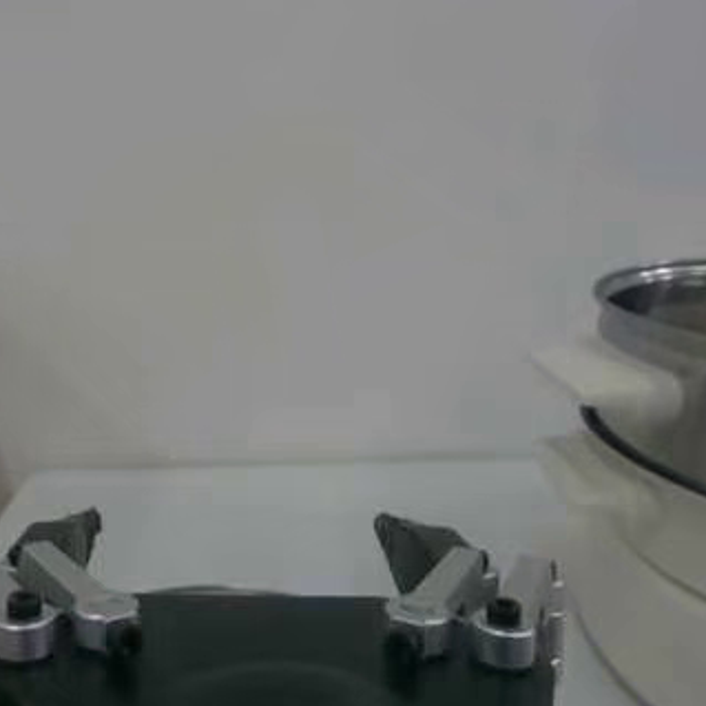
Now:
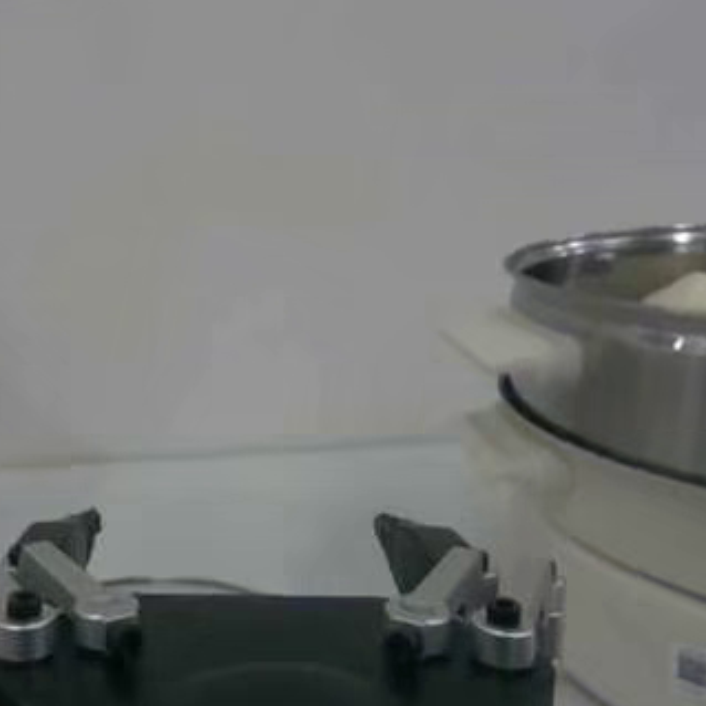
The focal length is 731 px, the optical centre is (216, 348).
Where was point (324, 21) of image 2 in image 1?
[400, 35]
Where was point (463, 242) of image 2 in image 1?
[531, 259]
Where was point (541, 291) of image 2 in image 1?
[628, 320]
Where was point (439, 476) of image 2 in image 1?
[500, 494]
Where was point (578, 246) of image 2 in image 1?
[665, 272]
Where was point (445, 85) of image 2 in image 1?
[520, 101]
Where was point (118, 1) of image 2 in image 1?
[194, 11]
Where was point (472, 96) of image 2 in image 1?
[547, 113]
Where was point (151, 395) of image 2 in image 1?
[212, 401]
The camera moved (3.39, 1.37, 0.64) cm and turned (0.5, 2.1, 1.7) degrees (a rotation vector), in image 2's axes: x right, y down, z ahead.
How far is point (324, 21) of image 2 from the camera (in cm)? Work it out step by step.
Same point in image 1: (400, 35)
Lens distortion: small
Without the rotation = (400, 35) rotated by (-0.5, -2.1, -1.7) degrees = (362, 40)
Parallax in x = 362 - 324 = 38 px
Pixels from centre = 362 - 216 = 146 px
Depth = (focal length * move right - pixels from centre * move ahead) / parallax = (731 * 3.39 - 146 * 0.64) / 38 = (2478.09 - 93.44) / 38 = 2384.65 / 38 = 62.8 cm
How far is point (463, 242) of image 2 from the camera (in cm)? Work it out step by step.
Same point in image 1: (531, 259)
Lens distortion: small
Without the rotation = (531, 259) rotated by (-0.5, -2.1, -1.7) degrees = (497, 258)
Parallax in x = 497 - 463 = 34 px
Pixels from centre = 497 - 216 = 281 px
Depth = (focal length * move right - pixels from centre * move ahead) / parallax = (731 * 3.39 - 281 * 0.64) / 34 = (2478.09 - 179.84) / 34 = 2298.25 / 34 = 67.6 cm
